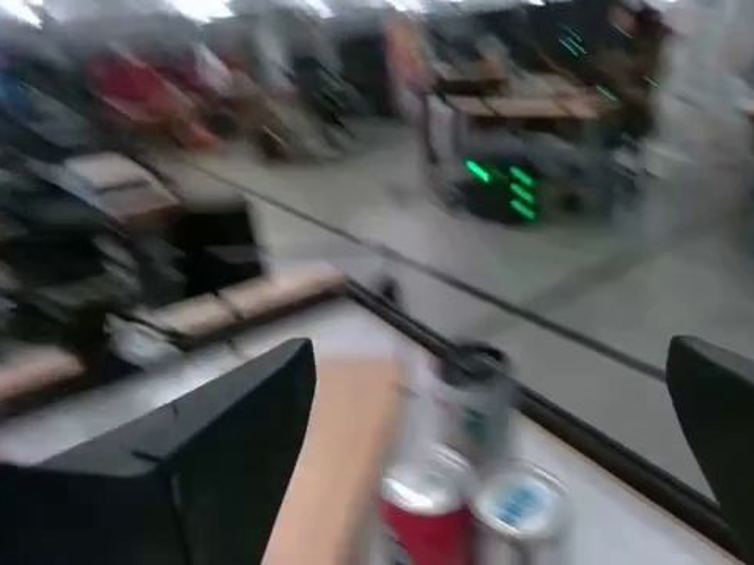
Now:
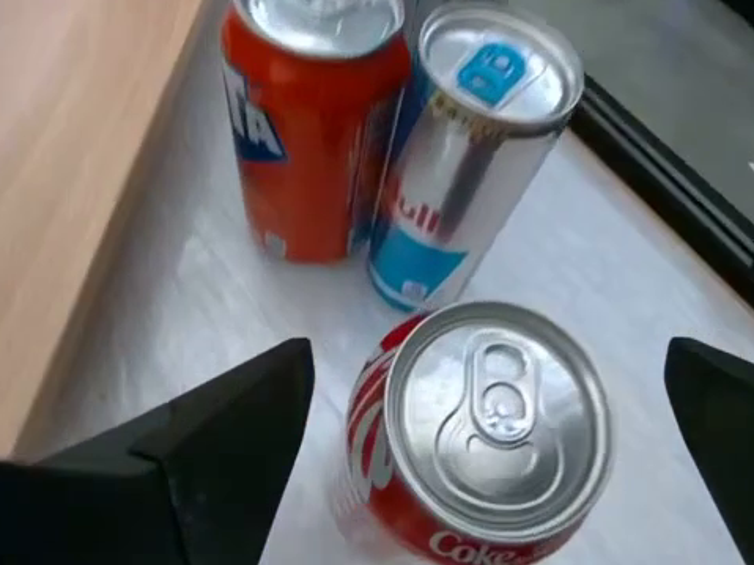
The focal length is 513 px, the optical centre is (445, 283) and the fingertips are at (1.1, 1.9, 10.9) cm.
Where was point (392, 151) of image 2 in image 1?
[475, 557]
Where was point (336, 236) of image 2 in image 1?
out of view
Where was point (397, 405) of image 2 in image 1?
out of view
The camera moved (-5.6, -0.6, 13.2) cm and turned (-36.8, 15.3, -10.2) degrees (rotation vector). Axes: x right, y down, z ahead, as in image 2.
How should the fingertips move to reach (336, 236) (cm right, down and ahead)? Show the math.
Match in image 1: out of view, so can't triangulate
Depth by eye ~ 23.4 cm
Right of the camera = (x - centre x) * depth / focal length = (336 - 445) * 23.4 / 513 = -5.0 cm
Down from the camera = (y - centre y) * depth / focal length = (236 - 283) * 23.4 / 513 = -2.1 cm
From the fingertips = (right, down, depth) - fingertips = (-5.0, -2.1, 23.4) - (1.1, 1.9, 10.9) = (-6.1, -4.0, 12.5) cm
If I closed now, would that point be between the fingertips? no
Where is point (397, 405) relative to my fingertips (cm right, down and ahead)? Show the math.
Match in image 1: out of view, so can't triangulate
Depth by eye ~ 11.3 cm
Right of the camera = (x - centre x) * depth / focal length = (397 - 445) * 11.3 / 513 = -1.1 cm
Down from the camera = (y - centre y) * depth / focal length = (405 - 283) * 11.3 / 513 = 2.7 cm
From the fingertips = (right, down, depth) - fingertips = (-1.1, 2.7, 11.3) - (1.1, 1.9, 10.9) = (-2.2, 0.8, 0.4) cm
If I closed now, would that point be between the fingertips? maybe
